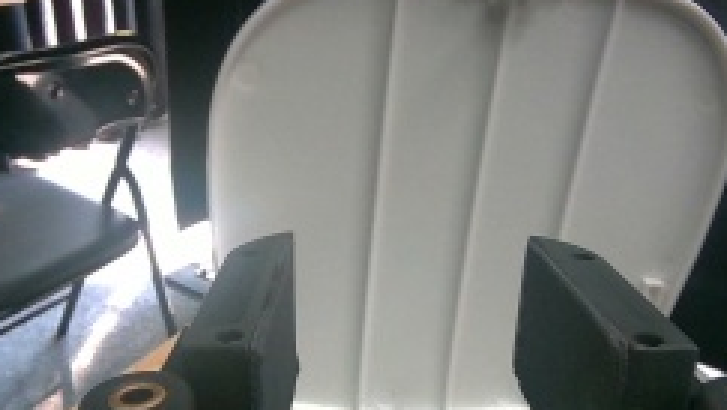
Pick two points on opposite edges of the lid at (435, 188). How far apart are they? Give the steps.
Physical span: about 16.9 cm
Opposite edges: (210, 188), (722, 188)
Span in the image = 722 - 210 = 512 px
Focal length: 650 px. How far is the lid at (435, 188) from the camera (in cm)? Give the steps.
Distance from the camera = focal length * physical span / span in the image = 650 * 16.9 / 512 = 21.5 cm
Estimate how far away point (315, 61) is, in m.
0.182
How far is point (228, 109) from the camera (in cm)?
18.3
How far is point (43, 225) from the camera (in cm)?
110.7
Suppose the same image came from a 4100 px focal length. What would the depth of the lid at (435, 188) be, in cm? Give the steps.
Distance from the camera = focal length * physical span / span in the image = 4100 * 16.9 / 512 = 135.3 cm
